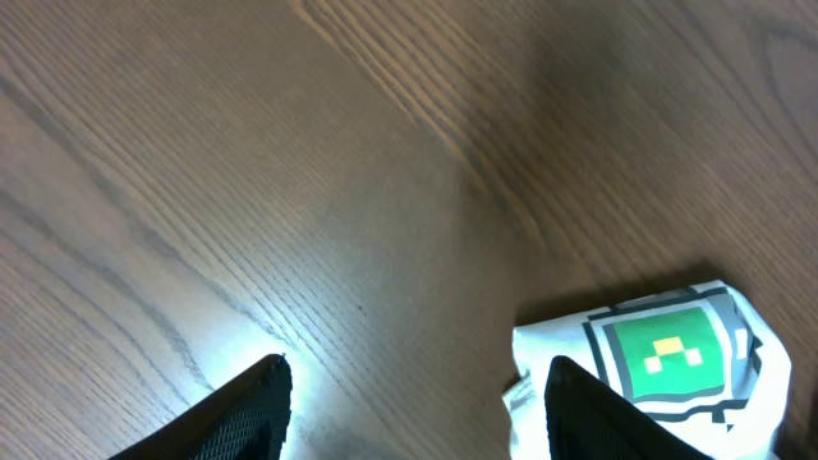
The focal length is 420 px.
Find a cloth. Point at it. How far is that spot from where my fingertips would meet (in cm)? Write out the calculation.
Where the fingertips would meet: at (408, 378), depth ≈ 9.5 cm
Cloth: at (683, 349), depth ≈ 27.0 cm
Forward = object depth - fingertip depth = 27.0 - 9.5 = 17.5 cm
Right of the fingertips ≈ 17.9 cm
Down from the fingertips ≈ 4.4 cm
Distance = sqrt(forward^2 + right^2 + down^2) = sqrt(17.5^2 + 17.9^2 + 4.4^2) = 25.4 cm
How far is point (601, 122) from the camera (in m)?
0.324
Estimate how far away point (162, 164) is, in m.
0.306
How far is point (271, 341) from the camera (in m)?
0.307
